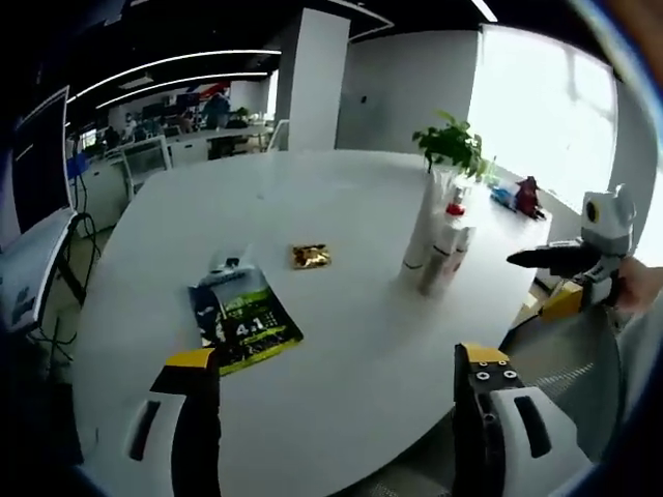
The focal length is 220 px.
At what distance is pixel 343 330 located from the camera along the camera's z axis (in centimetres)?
25.4

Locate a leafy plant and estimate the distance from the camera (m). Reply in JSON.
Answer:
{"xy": [453, 144], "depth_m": 0.838}

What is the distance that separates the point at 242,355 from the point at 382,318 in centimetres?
18.0

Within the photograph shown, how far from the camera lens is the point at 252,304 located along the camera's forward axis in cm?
26.6

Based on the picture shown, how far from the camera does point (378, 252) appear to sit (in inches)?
15.68

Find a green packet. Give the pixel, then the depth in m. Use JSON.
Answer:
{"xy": [242, 314], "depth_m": 0.252}

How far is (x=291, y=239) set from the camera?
0.401m

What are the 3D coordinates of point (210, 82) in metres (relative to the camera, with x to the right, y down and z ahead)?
(-2.746, -3.641, 3.164)

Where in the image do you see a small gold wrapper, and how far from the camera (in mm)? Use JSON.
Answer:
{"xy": [310, 255], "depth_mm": 367}

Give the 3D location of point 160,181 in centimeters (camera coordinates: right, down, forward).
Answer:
(-71.1, -27.0, 64.3)

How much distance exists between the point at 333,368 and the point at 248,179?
639 millimetres

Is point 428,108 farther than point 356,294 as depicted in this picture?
Yes

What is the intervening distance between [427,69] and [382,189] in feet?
8.757

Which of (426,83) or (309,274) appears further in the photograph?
(426,83)

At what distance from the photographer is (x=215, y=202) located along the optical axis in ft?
1.667

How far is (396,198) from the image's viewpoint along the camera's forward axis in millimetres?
647

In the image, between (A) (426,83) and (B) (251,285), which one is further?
(A) (426,83)

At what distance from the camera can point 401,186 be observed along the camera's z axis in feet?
2.460

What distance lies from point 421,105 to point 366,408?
3.101 m

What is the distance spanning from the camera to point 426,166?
1.215m
